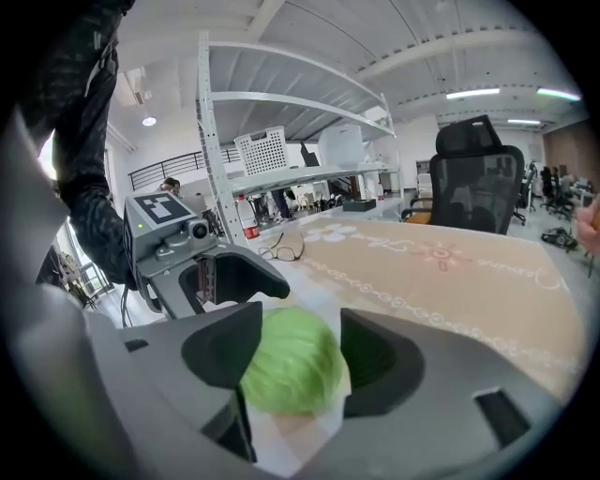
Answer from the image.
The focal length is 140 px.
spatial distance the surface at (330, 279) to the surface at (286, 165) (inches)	23.7
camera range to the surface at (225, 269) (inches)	6.5
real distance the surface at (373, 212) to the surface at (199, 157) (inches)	282.9
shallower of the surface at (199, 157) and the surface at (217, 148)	surface at (217, 148)
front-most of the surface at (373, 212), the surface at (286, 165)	surface at (286, 165)
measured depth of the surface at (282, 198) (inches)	126.2
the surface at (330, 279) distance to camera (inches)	9.3
